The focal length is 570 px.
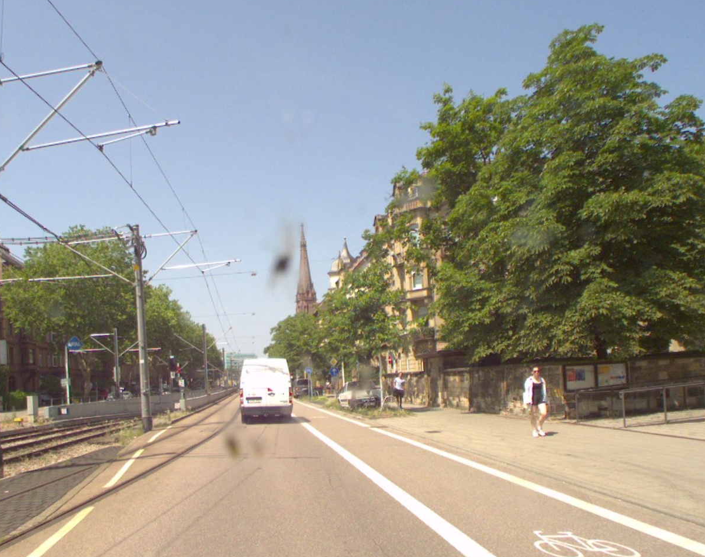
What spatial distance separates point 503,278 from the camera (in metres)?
22.1

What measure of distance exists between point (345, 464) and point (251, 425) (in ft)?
35.7

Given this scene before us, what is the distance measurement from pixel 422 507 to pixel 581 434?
8716 mm

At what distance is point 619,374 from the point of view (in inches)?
720

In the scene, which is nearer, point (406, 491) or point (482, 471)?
point (406, 491)

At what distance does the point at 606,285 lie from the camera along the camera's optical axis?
54.2 ft

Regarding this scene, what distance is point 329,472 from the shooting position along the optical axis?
921 cm

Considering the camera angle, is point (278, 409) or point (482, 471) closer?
point (482, 471)

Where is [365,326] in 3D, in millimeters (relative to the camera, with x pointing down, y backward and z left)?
(2150, -25973, -374)

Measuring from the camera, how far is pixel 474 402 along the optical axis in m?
23.7

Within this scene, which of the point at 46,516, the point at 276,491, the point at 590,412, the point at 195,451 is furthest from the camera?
the point at 590,412

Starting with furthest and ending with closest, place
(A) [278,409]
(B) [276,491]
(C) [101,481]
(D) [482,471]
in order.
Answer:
(A) [278,409] → (D) [482,471] → (C) [101,481] → (B) [276,491]

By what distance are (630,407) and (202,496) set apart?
14909mm

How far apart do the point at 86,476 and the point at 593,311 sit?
13.1m

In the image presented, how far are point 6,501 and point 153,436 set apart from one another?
10636 mm

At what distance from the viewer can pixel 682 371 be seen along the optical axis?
1865 cm

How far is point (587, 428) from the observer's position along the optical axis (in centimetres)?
1548

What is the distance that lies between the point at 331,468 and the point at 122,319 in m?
55.8

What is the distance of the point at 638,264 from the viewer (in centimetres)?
2101

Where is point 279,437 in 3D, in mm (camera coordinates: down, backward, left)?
(4483, -15830, 2119)

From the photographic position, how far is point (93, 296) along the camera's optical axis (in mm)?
59019

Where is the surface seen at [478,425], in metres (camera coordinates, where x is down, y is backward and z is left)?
(4.61, -18.51, -3.82)

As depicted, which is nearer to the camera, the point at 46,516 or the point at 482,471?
the point at 46,516
